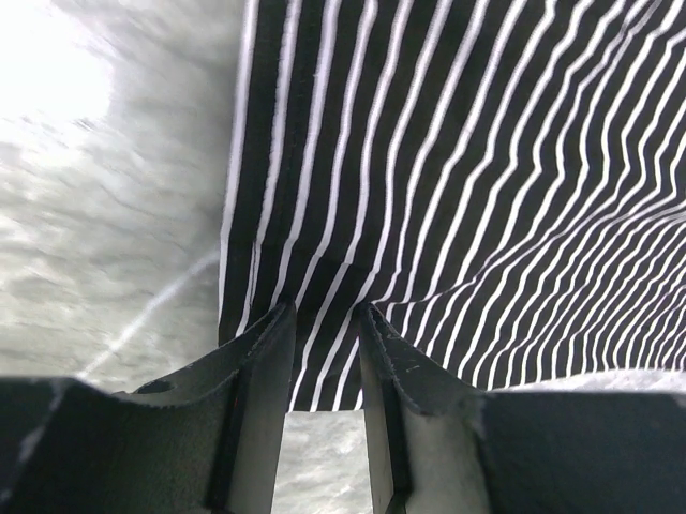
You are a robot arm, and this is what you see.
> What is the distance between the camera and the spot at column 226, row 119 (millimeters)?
110 mm
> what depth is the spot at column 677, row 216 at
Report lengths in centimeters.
18.9 cm
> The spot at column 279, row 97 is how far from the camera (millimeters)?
112 mm
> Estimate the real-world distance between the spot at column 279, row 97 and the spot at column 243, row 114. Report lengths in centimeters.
1.0 cm
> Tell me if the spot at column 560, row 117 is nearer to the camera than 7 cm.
no
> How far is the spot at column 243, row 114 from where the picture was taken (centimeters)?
11.1 cm
